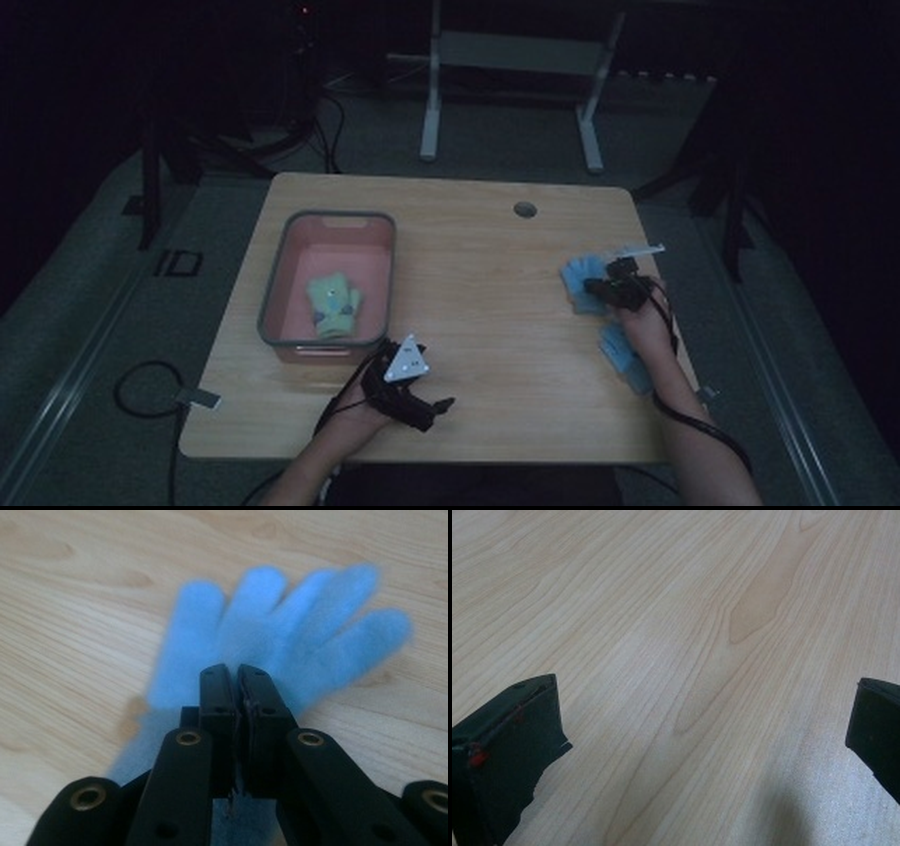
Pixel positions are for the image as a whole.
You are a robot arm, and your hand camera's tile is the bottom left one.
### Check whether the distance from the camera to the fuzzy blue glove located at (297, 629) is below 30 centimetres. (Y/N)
Y

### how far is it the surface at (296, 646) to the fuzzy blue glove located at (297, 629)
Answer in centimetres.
0.9

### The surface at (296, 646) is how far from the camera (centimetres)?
13.2

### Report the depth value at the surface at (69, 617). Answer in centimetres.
14.8

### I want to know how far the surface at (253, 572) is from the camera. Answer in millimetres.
161

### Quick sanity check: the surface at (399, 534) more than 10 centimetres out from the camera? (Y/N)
Y

